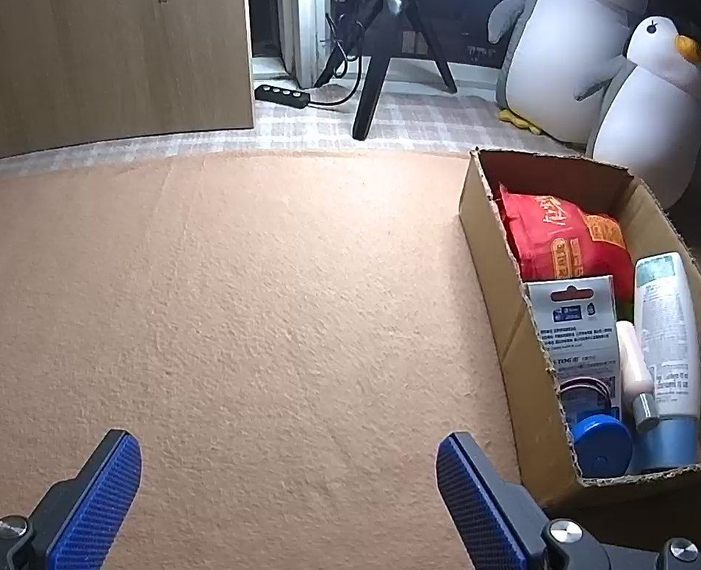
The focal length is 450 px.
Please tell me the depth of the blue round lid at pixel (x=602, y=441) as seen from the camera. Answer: 0.213 metres.
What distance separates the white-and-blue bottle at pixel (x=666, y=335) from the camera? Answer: 0.234 metres.
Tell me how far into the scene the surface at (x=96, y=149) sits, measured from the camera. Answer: 0.443 metres.
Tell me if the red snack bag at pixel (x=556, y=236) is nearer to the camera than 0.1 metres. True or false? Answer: False.
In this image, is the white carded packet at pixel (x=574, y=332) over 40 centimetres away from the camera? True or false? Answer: False.
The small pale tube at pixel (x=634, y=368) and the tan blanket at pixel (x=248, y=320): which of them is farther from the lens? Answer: The tan blanket.
